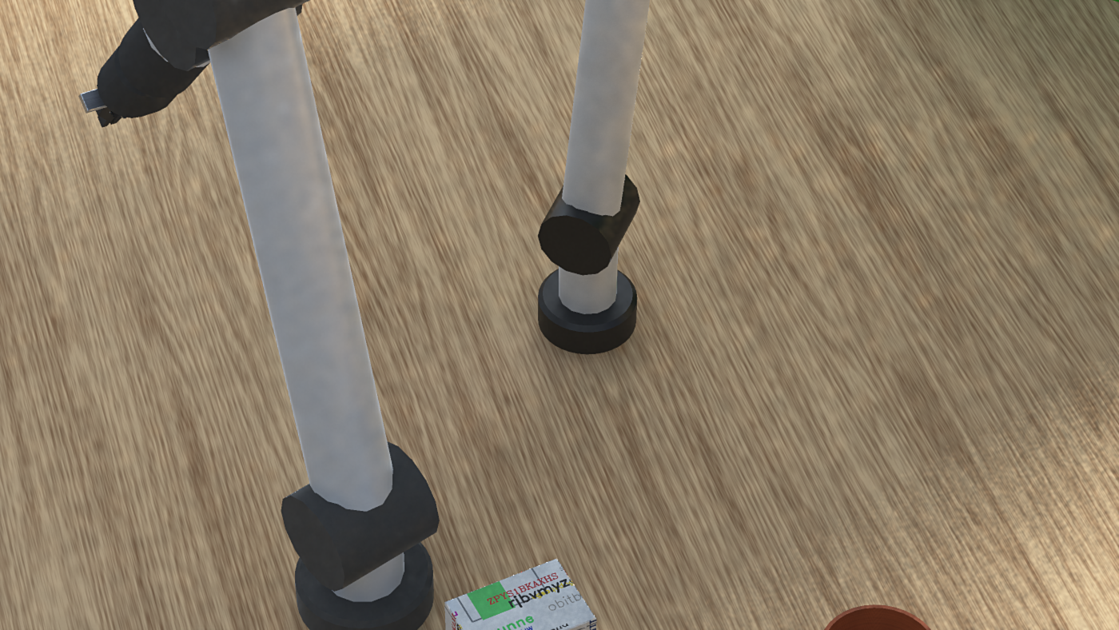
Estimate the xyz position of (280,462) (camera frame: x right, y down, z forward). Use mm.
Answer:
(-230, 121, 2270)

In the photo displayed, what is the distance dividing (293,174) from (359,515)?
0.981ft

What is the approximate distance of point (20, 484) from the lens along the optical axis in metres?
2.250

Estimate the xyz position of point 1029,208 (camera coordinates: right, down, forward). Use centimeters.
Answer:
(42.4, -9.6, 249.3)

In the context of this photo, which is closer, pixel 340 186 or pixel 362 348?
pixel 362 348

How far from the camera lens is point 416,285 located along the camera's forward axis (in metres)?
2.417

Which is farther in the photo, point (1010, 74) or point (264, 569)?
point (1010, 74)

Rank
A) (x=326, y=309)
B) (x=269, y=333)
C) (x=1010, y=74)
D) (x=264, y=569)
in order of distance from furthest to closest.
(x=1010, y=74) → (x=269, y=333) → (x=264, y=569) → (x=326, y=309)

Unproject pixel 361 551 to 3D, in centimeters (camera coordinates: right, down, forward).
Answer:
(-14.7, 17.6, 205.6)

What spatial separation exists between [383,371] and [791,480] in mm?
361

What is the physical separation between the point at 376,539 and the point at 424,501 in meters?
0.048

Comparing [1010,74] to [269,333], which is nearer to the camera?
[269,333]

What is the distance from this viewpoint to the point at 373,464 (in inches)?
80.37

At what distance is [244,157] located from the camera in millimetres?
1884

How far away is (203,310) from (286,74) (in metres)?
0.581

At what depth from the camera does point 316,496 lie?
6.753 ft

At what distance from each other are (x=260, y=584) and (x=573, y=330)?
35.5 centimetres

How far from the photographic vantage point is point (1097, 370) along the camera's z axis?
2.351 m

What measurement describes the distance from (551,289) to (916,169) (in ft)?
1.277

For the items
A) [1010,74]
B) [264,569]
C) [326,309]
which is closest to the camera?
[326,309]

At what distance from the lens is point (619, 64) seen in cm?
214.2

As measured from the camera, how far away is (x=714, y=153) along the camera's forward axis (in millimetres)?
2542

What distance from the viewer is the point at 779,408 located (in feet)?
7.600
